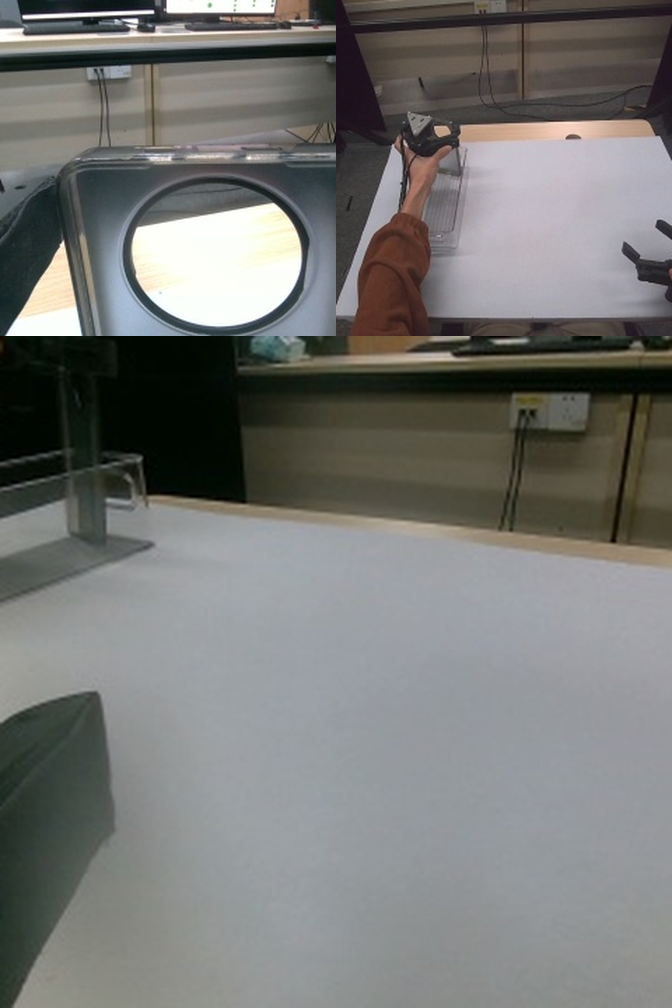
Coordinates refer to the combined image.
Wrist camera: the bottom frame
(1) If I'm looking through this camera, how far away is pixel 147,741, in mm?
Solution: That's 271 millimeters.
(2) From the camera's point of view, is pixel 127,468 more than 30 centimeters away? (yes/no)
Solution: Yes
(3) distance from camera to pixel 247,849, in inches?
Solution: 8.2 inches.
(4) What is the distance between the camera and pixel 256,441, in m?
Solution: Close to 1.801 meters.
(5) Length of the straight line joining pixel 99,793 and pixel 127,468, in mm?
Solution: Somewhere around 441 millimeters.
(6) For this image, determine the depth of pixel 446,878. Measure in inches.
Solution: Estimated at 7.6 inches.
